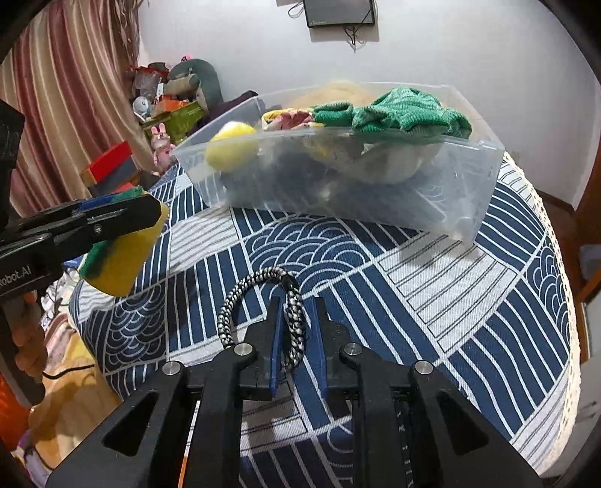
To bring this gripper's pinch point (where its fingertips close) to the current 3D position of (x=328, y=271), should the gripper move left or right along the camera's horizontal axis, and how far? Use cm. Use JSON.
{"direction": "right", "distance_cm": 2.1}

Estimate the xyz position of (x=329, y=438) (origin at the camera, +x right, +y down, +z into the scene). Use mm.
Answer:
(16, 86, 80)

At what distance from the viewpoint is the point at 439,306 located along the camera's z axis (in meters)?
0.109

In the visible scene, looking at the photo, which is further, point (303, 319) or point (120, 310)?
point (120, 310)

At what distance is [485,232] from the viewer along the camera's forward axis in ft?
0.414

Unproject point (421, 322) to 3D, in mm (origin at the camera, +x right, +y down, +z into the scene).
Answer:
(69, 39, 107)

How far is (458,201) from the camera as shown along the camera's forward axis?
113 mm

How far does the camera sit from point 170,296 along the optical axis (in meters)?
0.163

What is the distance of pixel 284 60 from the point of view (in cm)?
114.8

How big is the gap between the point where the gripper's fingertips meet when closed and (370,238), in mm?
71

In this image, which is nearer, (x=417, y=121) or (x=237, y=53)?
(x=417, y=121)

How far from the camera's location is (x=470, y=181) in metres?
0.098

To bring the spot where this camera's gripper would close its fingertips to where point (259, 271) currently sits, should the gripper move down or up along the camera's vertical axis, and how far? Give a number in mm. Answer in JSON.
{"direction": "up", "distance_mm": 22}

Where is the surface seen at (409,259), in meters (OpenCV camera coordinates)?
(0.074, 0.006, 0.134)

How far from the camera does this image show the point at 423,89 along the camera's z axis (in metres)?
0.176

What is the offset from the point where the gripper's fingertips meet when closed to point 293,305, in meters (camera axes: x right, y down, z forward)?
(-0.001, -0.006, -0.003)

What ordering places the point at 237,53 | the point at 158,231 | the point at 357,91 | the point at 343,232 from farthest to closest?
the point at 237,53, the point at 357,91, the point at 343,232, the point at 158,231

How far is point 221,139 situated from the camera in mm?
154

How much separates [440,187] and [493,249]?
6.3 cm

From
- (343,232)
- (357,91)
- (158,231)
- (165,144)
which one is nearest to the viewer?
(158,231)

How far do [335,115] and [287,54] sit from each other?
1556 mm

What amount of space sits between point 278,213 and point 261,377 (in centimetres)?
14.5

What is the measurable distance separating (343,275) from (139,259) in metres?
0.127

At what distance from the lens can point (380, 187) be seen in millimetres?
135

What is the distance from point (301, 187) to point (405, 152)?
7.8 cm

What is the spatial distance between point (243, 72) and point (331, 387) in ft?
5.972
